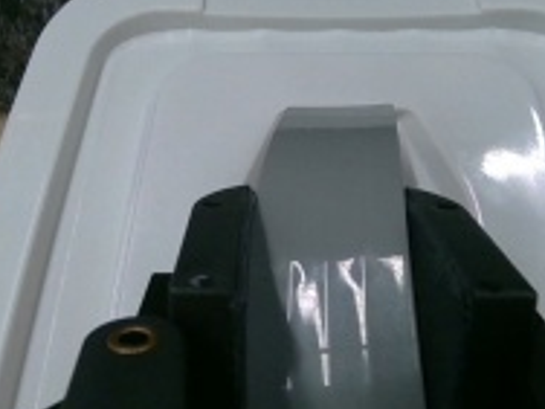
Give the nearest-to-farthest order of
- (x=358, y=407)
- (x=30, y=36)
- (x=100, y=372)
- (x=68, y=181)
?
(x=100, y=372)
(x=358, y=407)
(x=68, y=181)
(x=30, y=36)

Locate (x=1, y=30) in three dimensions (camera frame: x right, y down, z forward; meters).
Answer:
(-0.135, -0.087, 0.309)

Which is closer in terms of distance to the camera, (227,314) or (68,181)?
(227,314)

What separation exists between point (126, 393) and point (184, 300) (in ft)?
0.047

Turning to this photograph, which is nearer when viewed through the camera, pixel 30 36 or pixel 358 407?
pixel 358 407

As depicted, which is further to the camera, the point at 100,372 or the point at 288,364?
the point at 288,364

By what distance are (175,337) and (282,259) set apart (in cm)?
2.9

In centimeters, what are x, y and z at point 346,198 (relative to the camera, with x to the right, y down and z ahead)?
(1.2, -0.1, 10.6)

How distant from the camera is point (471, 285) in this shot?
74 millimetres

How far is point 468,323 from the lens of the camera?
73 mm

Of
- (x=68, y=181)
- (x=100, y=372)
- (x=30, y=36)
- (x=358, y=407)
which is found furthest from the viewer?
(x=30, y=36)

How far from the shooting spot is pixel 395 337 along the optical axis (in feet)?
0.288

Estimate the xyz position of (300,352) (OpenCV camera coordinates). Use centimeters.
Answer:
(0.4, 2.1, 8.8)

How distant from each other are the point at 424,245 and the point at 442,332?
0.045 feet

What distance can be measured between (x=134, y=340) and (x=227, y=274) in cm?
1.3

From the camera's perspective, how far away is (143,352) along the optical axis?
2.64 inches

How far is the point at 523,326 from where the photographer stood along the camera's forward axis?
0.073 m

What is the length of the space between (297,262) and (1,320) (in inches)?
3.45

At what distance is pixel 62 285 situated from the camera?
169 millimetres

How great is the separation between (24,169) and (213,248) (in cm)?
11.2

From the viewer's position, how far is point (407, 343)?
87mm

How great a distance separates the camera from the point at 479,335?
7.3cm

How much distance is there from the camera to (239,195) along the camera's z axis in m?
0.102
